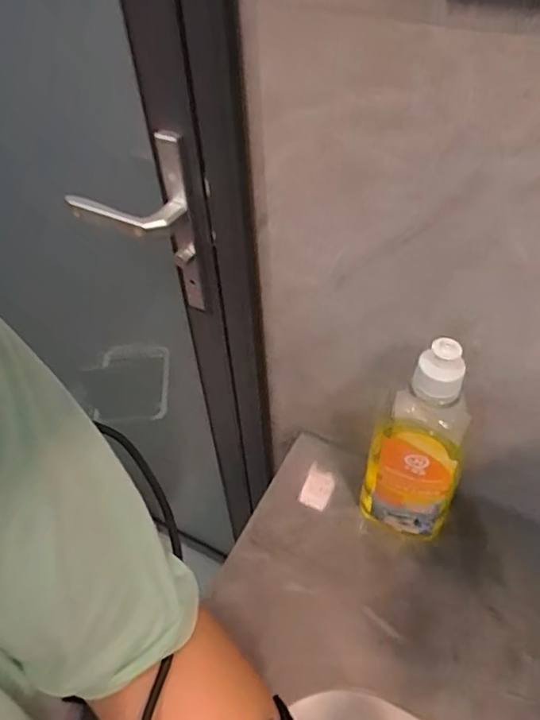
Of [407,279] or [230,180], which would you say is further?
[230,180]

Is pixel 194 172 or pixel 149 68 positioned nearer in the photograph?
pixel 149 68

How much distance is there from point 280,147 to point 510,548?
1.238ft

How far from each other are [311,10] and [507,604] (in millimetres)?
440

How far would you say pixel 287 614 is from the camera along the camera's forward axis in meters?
0.452

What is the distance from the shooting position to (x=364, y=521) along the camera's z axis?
499 millimetres

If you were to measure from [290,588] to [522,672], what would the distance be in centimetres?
18.4

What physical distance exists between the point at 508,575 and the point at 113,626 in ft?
1.126

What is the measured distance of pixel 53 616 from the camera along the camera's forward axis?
0.244 metres

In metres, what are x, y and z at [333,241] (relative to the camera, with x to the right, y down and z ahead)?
(0.043, -0.080, 0.375)

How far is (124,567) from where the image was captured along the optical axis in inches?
10.34

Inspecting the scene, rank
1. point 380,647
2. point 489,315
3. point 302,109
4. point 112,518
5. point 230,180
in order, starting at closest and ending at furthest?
point 112,518
point 302,109
point 489,315
point 380,647
point 230,180

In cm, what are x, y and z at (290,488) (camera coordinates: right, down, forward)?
(1.9, 11.9, 51.5)

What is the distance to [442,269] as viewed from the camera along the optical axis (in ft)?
1.174

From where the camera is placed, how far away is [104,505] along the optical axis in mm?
271

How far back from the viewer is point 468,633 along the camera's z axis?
0.434 metres

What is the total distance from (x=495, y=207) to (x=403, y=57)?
9.4 cm

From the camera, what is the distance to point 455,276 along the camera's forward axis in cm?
36.0

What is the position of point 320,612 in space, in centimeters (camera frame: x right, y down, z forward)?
(4.1, 20.6, 45.3)

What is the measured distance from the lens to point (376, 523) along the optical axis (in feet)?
1.630

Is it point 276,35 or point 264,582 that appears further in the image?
point 264,582

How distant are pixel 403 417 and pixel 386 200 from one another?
14.7 cm

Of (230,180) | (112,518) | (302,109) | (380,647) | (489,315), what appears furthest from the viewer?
(230,180)
